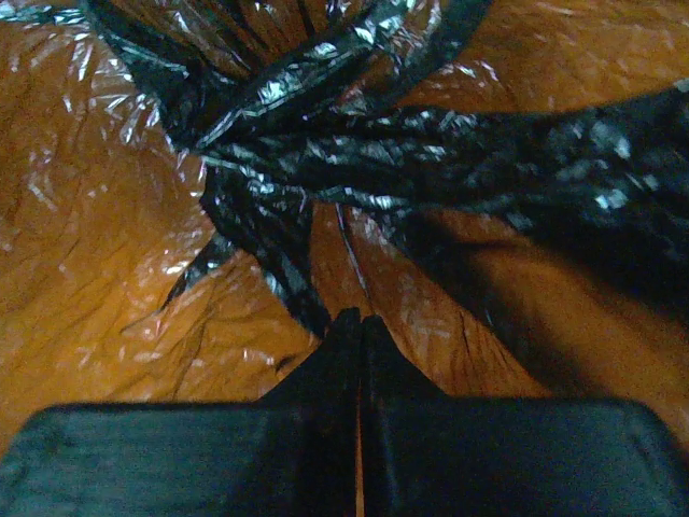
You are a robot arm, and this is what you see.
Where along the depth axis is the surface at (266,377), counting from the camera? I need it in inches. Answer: 6.6
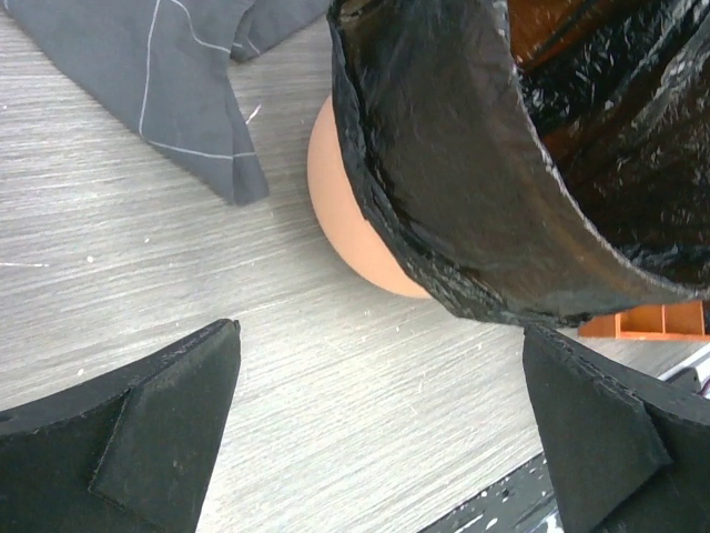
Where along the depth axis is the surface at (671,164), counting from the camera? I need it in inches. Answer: 12.2
